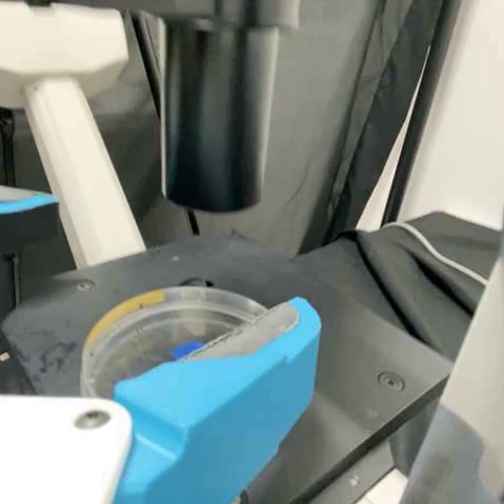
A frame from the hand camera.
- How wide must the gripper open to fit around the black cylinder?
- 42 millimetres.
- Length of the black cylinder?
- 69 millimetres.
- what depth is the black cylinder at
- 166 millimetres.
